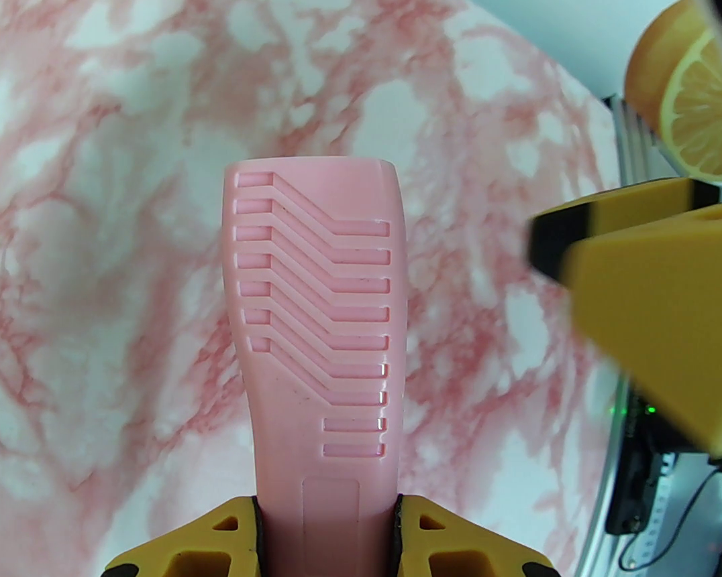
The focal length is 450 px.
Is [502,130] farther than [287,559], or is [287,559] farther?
[502,130]

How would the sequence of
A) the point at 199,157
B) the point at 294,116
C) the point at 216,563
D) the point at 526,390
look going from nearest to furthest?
the point at 216,563 < the point at 199,157 < the point at 294,116 < the point at 526,390

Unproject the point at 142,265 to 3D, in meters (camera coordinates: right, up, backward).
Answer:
(-0.086, 0.010, -0.164)

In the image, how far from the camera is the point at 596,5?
0.956ft

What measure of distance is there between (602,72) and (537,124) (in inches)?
6.64

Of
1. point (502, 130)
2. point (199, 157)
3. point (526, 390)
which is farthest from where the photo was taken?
point (502, 130)

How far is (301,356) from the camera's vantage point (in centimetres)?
7.8

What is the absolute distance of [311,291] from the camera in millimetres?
78

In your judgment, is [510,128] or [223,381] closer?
[223,381]

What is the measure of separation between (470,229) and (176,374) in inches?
6.54

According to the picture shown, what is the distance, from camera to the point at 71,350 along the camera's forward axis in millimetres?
145

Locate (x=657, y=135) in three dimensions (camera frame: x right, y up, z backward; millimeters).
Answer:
(347, 177, -409)

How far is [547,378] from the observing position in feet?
0.82

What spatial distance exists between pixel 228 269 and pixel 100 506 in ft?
0.43

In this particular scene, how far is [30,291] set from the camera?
14.1 centimetres

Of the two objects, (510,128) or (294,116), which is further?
(510,128)

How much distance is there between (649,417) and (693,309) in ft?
1.00

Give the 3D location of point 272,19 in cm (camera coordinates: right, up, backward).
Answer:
(-4.6, 14.8, -21.1)

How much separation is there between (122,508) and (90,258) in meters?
0.10

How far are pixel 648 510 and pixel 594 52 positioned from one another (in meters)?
0.41

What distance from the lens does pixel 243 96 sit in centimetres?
19.6

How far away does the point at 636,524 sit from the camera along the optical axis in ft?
0.87

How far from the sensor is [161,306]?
16.4cm
